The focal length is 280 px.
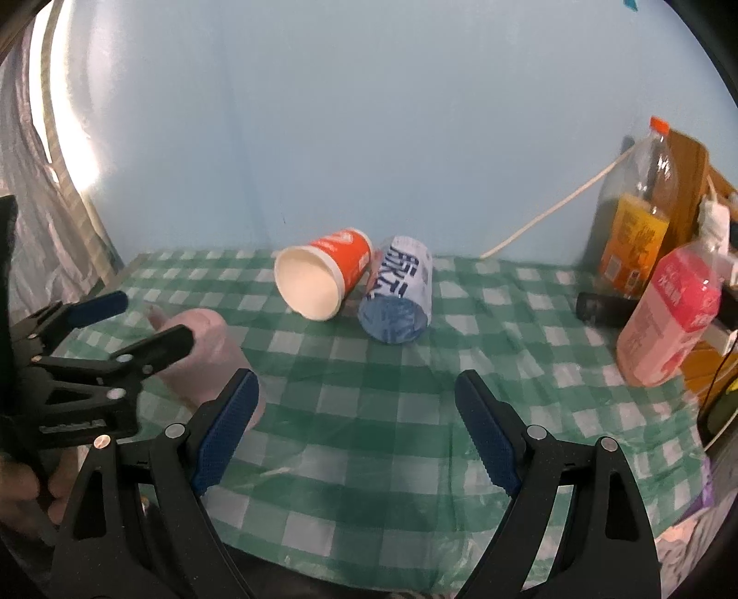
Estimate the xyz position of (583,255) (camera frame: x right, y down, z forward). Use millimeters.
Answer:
(354, -68, 344)

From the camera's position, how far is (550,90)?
0.215 meters

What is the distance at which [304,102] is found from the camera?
296 millimetres

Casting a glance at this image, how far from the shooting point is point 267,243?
45.3cm

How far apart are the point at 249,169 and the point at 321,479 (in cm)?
40.3

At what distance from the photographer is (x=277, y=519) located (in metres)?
0.157

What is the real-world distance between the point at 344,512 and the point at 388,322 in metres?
0.172

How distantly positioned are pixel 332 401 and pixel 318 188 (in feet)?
0.927

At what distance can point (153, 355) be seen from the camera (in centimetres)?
11.3

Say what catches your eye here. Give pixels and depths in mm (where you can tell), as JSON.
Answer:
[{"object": "light blue wall", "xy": [369, 115], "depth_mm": 298}, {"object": "orange cap", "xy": [659, 125]}, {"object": "pink bottle", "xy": [669, 318]}, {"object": "white cable", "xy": [548, 211]}, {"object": "blue-and-white printed can-shaped container", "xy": [398, 295], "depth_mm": 241}]

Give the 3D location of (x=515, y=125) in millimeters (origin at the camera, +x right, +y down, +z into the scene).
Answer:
(191, -213, 262)

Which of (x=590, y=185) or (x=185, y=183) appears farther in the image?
(x=185, y=183)

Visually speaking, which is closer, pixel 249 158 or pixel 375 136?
pixel 375 136

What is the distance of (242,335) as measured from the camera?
30.9 cm

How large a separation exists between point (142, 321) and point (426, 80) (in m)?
0.506

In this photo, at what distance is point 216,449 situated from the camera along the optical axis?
0.069 metres

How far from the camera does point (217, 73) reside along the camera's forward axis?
0.887 ft

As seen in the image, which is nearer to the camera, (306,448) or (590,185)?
(306,448)
